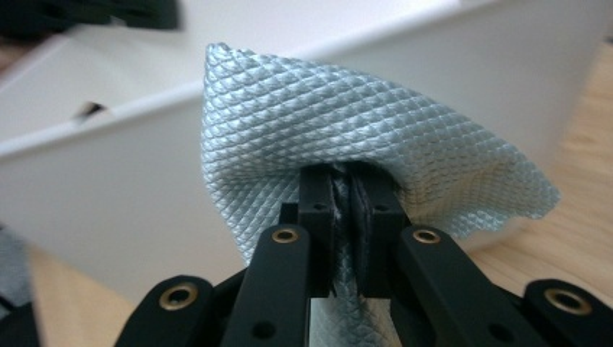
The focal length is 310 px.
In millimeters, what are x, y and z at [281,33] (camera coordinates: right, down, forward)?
(-19, -110, 245)

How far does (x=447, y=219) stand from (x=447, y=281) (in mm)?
72

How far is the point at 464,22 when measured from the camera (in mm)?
82

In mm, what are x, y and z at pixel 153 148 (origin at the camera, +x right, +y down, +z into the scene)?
(-46, -8, 96)

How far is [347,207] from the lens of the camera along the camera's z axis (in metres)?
0.094

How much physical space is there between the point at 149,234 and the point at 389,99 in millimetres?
105

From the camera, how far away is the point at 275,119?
0.085 metres

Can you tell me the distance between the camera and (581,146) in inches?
8.59

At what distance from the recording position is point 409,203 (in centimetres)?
10.3

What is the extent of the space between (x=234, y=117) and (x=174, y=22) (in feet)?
0.616

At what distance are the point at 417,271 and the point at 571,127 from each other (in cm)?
25.0

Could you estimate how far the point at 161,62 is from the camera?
0.816 ft

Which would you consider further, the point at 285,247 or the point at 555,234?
the point at 555,234

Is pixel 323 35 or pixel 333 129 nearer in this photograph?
pixel 333 129

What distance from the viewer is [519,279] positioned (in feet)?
0.552

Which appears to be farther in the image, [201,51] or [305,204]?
[201,51]

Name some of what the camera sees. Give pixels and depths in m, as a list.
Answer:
- quilted cloth [346, 114]: 0.085 m

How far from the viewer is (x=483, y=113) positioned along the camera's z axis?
3.91 inches
